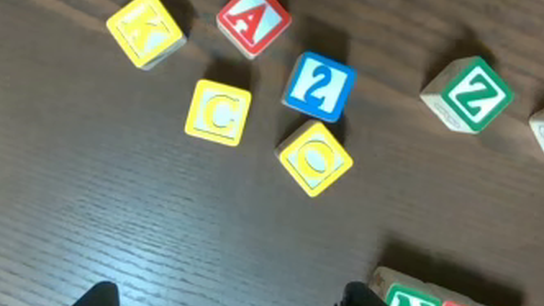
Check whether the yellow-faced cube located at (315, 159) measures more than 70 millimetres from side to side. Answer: no
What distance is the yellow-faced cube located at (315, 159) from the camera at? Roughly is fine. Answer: 280 millimetres, roughly.
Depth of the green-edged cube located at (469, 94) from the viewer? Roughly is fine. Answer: The green-edged cube located at (469, 94) sits about 278 millimetres away.
